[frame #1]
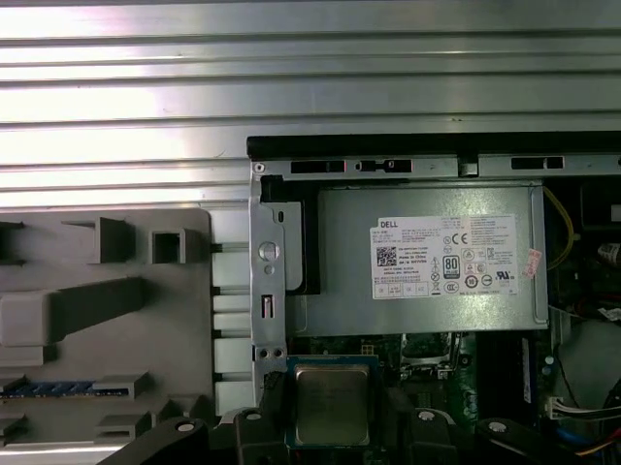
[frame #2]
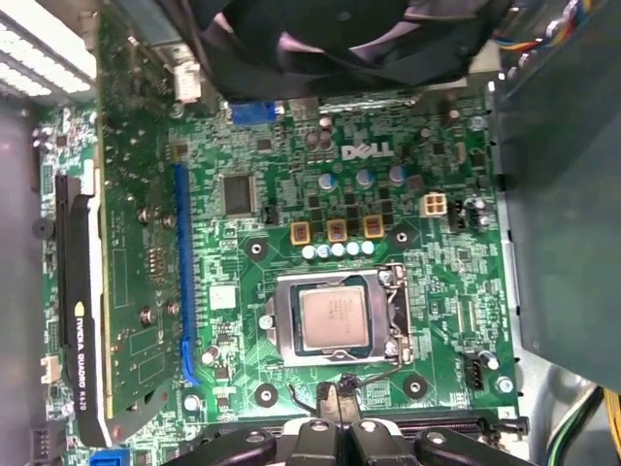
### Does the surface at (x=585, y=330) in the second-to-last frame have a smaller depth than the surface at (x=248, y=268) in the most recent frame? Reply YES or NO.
NO

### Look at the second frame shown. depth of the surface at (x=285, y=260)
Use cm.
20.0 centimetres

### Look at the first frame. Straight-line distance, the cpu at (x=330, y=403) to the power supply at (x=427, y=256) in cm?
9.2 centimetres

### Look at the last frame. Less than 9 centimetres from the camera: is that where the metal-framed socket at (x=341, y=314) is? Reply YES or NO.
NO

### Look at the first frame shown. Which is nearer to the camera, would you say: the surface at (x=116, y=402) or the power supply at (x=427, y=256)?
the power supply at (x=427, y=256)

